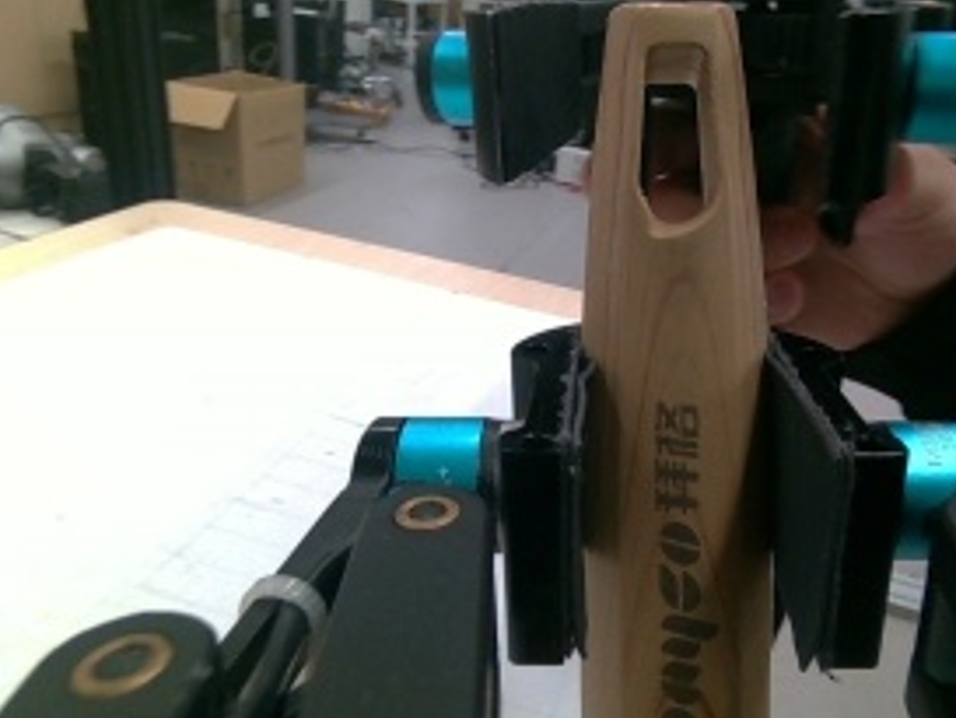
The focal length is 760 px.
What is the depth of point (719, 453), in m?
0.085
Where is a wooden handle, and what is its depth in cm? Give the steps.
Pixel: (674, 688)
Opposite edges: (597, 390), (758, 390)
Apparent size = 758 - 597 = 161 px
Real size ≈ 1.8 cm
Depth = focal length * real size / apparent size = 760 * 1.8 / 161 = 8.5 cm
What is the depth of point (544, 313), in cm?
56.9
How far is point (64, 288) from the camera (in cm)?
49.0
